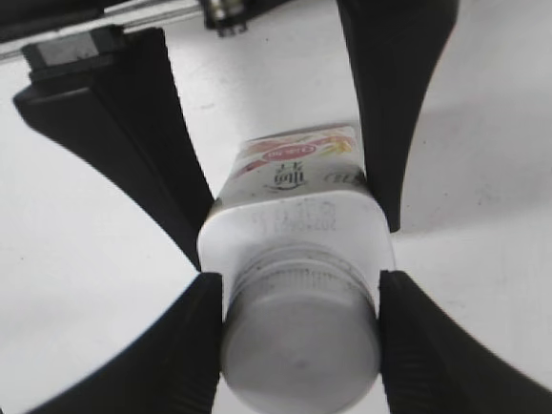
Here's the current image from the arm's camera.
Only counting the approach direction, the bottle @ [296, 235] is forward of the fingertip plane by 1.2 cm.
